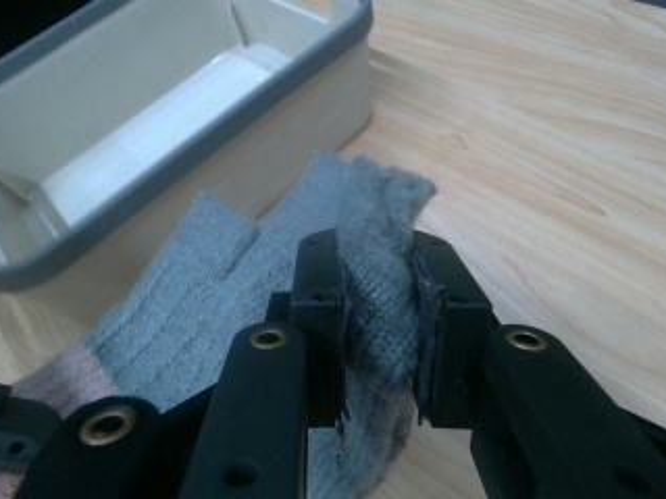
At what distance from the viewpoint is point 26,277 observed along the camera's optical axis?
0.665ft

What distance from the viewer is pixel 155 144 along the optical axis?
35.9 cm

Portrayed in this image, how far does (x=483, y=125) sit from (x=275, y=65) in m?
0.18

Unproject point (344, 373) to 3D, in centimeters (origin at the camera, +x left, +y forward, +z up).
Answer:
(-0.2, 8.6, -2.4)

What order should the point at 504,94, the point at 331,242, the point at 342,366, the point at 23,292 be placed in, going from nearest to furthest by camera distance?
the point at 342,366 < the point at 331,242 < the point at 23,292 < the point at 504,94

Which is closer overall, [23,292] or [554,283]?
[23,292]

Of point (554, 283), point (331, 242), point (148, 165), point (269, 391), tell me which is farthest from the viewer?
point (148, 165)

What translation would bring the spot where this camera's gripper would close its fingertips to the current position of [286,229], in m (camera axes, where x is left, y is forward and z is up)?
(0.022, 0.033, 0.013)

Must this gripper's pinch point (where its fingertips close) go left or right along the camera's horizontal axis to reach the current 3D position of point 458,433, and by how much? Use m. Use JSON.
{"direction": "right", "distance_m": 0.051}

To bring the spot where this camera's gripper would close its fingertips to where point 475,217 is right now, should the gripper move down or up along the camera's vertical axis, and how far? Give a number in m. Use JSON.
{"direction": "up", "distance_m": 0.026}

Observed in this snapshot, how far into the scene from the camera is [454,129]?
12.24 inches

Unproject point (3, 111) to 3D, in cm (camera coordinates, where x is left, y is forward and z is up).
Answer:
(23.5, 31.6, 9.9)

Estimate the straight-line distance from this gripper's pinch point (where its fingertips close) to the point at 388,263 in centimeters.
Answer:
1.6

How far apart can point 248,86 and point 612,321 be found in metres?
0.31

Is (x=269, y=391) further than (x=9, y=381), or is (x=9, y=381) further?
(x=9, y=381)

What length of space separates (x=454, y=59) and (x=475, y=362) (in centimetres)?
32.8

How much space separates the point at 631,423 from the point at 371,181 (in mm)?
87

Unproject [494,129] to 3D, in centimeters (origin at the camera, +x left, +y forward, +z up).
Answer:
(-10.8, 30.4, 8.0)

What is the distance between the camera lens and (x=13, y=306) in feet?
0.99

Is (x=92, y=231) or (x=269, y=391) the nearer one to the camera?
(x=269, y=391)

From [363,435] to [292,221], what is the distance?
2.90 inches

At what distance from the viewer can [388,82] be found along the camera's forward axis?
1.149 feet

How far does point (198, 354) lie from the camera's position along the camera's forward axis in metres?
0.13

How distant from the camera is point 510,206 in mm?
270

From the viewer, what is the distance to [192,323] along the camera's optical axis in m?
0.14

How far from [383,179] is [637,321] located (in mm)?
172

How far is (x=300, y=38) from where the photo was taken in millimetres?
352
